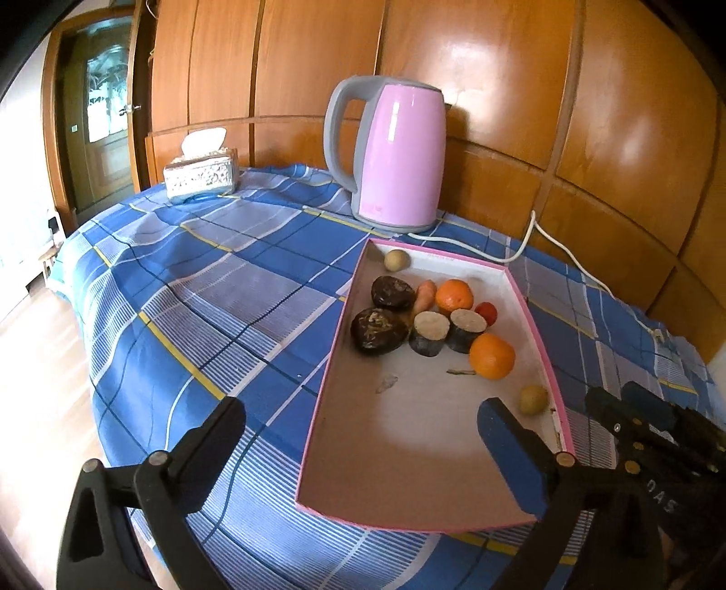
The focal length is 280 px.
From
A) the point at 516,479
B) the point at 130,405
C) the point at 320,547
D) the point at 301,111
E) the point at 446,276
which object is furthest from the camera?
the point at 301,111

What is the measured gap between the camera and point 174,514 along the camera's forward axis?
4.1cm

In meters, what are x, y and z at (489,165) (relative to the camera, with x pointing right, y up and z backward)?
(0.251, 0.294, -0.444)

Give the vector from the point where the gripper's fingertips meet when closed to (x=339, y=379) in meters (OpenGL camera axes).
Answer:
(-0.016, -0.014, -0.078)

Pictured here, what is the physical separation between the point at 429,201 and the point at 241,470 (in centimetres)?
41.1

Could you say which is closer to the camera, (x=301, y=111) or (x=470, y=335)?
(x=470, y=335)

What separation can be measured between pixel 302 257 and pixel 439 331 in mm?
202

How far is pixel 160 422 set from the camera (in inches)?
6.76

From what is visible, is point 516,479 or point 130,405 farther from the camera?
point 130,405

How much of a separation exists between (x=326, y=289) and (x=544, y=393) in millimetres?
236

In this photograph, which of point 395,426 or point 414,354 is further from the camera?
point 414,354

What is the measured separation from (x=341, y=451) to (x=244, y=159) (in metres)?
0.844

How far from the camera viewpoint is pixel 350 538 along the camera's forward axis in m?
0.129

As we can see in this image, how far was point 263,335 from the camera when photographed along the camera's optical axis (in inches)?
9.24

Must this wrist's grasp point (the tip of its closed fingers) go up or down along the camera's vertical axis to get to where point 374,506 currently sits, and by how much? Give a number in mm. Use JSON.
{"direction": "down", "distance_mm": 80}

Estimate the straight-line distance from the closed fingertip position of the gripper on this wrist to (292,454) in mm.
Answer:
78

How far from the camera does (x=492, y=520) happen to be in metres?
0.131

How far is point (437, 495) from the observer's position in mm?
147

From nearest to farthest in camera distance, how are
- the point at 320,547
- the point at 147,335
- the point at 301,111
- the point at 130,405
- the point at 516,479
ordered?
the point at 516,479
the point at 320,547
the point at 130,405
the point at 147,335
the point at 301,111

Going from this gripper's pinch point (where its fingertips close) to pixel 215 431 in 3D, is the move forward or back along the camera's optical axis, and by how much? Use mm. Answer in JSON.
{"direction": "back", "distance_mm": 53}

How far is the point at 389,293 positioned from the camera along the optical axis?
0.263 metres

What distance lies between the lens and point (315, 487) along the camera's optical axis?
0.146m

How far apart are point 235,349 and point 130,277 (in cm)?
22.9

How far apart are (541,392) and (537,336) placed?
66 millimetres

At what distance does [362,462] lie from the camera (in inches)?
6.39

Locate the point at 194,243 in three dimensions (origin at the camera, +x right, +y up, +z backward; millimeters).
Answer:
(-250, 108, -356)

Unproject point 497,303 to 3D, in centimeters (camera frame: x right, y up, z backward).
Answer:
(16.4, 1.5, -30.6)
